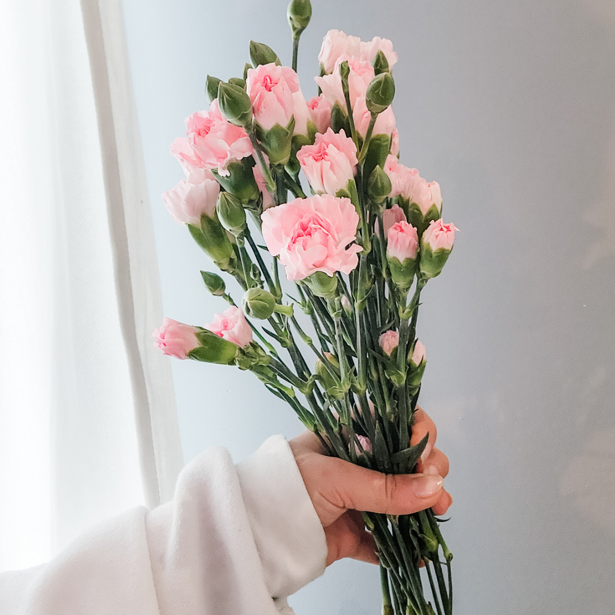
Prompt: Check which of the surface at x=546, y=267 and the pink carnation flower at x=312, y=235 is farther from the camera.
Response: The surface at x=546, y=267 is further.

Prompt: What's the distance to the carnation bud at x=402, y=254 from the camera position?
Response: Roughly 51.3 centimeters.

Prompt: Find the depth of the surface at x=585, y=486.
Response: Somewhere near 72.7 centimeters.

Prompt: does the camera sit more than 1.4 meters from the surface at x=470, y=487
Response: No.

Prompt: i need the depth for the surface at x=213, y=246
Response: Approximately 51.4 centimeters.

